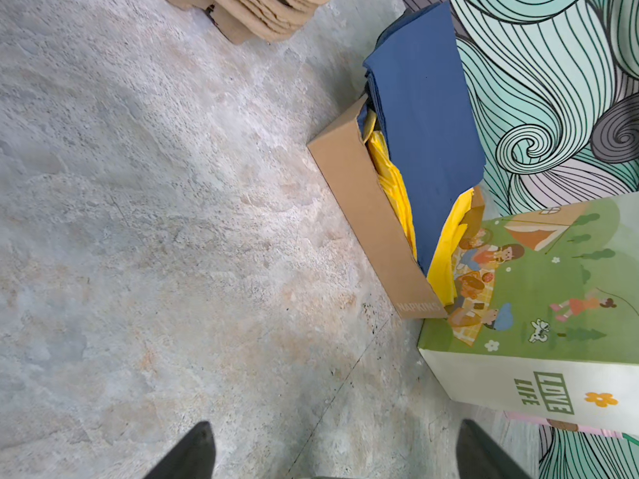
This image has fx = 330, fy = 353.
1. How far off are the gripper fingertips from the white paper bag at pixel (x=606, y=342)?
The white paper bag at pixel (x=606, y=342) is 0.302 m away.
